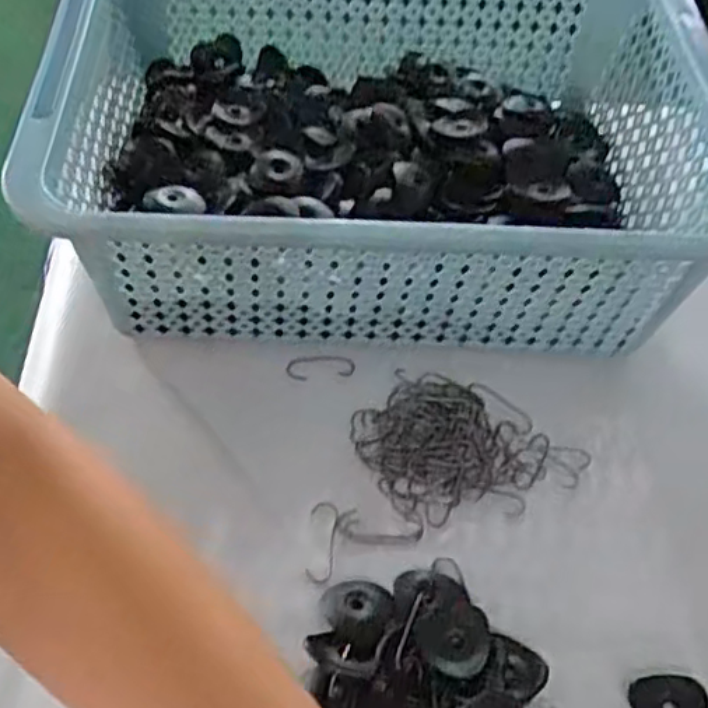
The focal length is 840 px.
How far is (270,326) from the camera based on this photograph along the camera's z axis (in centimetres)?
48.3

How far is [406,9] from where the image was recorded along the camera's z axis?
61.8cm

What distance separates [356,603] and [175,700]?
0.484 ft

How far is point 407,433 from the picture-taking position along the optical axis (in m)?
0.467

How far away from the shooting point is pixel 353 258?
42.6 centimetres

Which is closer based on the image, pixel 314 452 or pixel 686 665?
pixel 686 665

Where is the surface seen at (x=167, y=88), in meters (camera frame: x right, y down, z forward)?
(-0.134, -0.189, 0.604)

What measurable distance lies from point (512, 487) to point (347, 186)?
211 millimetres

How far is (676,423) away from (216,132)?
337 millimetres

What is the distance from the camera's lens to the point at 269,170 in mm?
525

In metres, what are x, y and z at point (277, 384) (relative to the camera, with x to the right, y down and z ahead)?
(-0.045, 0.018, 0.490)

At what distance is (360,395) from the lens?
483 millimetres

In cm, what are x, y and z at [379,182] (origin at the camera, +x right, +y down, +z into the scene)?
(1.6, -10.6, 52.7)

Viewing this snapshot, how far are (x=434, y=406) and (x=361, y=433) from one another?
0.148 ft

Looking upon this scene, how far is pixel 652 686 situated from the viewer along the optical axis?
0.390 m

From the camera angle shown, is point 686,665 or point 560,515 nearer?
point 686,665

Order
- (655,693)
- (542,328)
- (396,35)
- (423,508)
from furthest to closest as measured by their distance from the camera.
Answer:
(396,35), (542,328), (423,508), (655,693)

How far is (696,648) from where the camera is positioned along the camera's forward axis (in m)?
0.407

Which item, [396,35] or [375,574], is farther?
[396,35]

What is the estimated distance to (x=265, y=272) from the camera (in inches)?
17.10

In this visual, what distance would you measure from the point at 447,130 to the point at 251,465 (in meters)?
0.263

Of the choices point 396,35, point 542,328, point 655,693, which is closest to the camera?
point 655,693

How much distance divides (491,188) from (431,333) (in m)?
0.111
